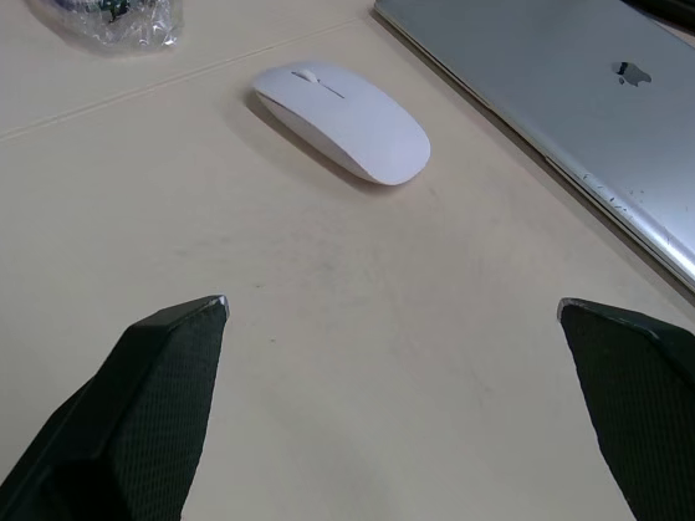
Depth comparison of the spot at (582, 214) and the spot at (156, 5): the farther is the spot at (156, 5).
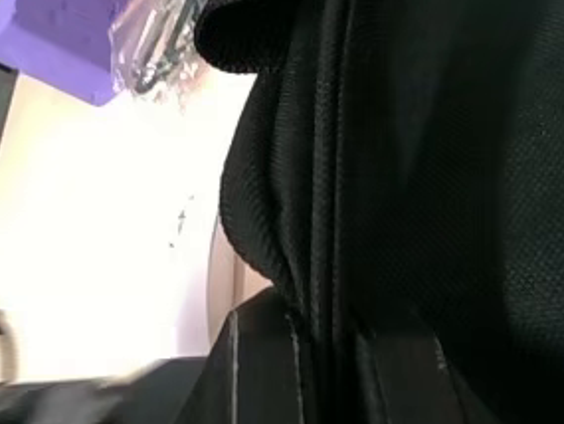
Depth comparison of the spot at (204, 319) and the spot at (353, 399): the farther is the spot at (204, 319).
